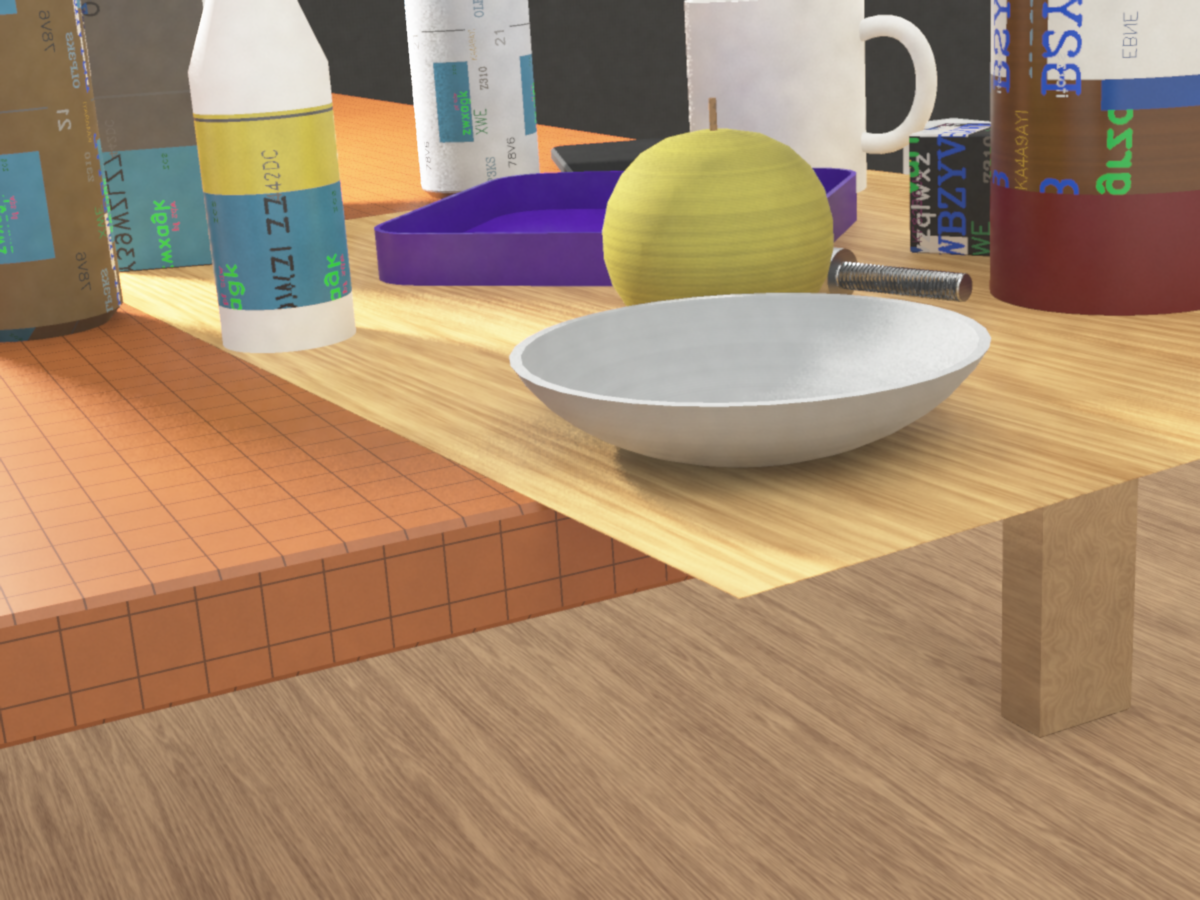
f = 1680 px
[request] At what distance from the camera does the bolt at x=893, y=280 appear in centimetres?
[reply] 57.9
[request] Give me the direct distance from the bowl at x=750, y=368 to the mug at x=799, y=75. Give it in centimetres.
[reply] 36.6
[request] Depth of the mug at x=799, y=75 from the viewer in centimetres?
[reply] 81.1
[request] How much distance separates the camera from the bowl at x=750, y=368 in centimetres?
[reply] 48.5
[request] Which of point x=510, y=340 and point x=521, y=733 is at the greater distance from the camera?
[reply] point x=521, y=733
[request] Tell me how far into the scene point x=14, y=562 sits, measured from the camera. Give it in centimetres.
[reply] 38.6
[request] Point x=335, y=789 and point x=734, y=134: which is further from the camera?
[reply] point x=335, y=789
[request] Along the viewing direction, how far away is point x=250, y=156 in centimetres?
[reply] 55.7
